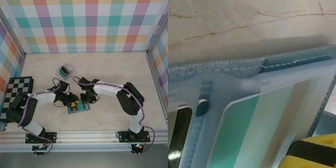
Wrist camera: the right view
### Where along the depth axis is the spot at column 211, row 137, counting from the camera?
The spot at column 211, row 137 sits about 8.9 centimeters away.

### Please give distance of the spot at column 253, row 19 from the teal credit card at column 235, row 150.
They're about 4.4 centimeters apart.

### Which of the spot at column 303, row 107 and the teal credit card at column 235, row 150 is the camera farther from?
That would be the spot at column 303, row 107.

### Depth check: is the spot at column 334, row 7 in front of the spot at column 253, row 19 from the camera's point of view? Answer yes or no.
no

